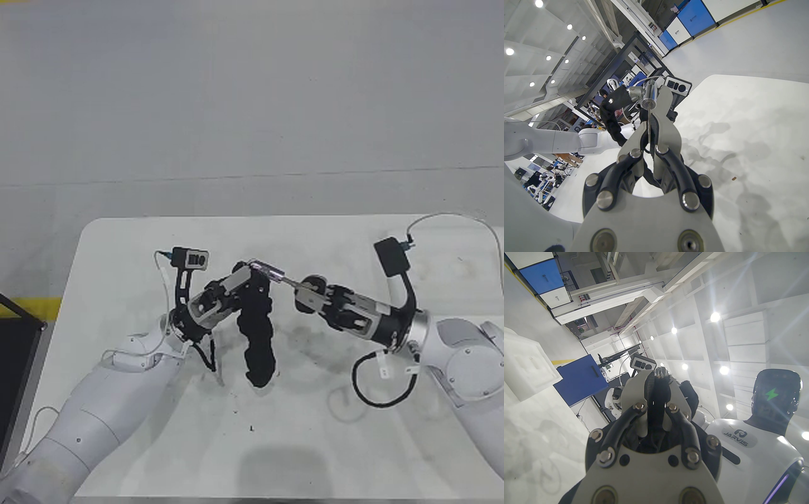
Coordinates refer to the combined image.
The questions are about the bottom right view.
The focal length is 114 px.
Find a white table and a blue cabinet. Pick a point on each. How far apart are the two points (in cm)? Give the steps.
White table: pixel (539, 442), depth ≈ 27.3 cm
Blue cabinet: pixel (578, 380), depth ≈ 120.2 cm
Offset across the image ≈ 50.8 cm
Depth offset = 120.2 − 27.3 = 92.9 cm
Distance = √(offset across the image² + depth offset²) = √(50.8² + 92.9²) = 105.9 cm
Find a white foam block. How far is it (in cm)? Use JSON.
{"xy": [526, 366], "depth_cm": 33.6}
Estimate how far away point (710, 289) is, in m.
2.90
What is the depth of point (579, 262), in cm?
412.0
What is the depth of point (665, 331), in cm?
515.4
